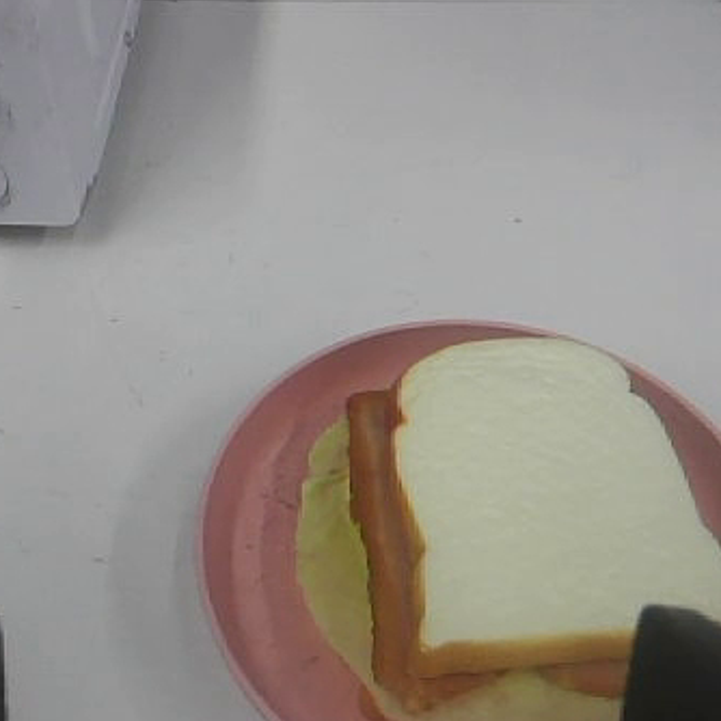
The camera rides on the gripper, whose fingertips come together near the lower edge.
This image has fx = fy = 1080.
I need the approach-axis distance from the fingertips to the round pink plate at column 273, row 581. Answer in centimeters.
Around 24.4 cm
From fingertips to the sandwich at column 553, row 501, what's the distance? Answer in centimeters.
Around 26.3 cm
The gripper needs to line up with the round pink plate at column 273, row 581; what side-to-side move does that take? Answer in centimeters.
1.0 cm left
